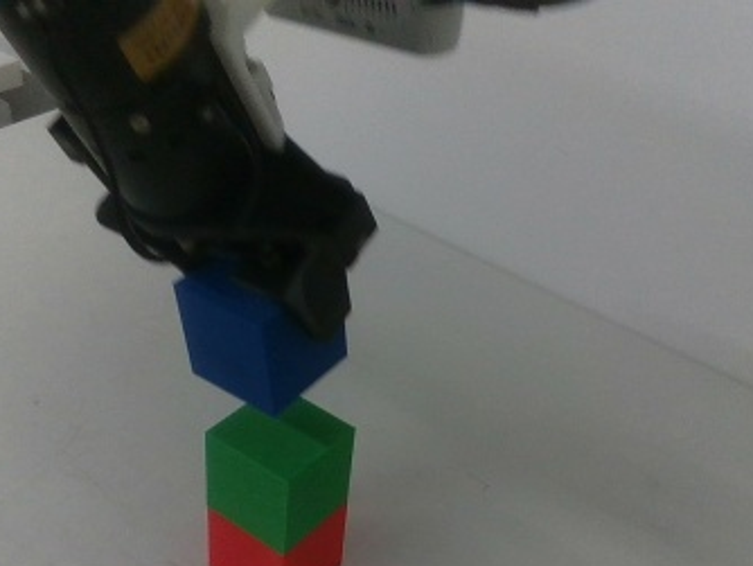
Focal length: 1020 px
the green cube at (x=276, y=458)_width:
0.074 m
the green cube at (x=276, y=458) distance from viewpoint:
0.464 m
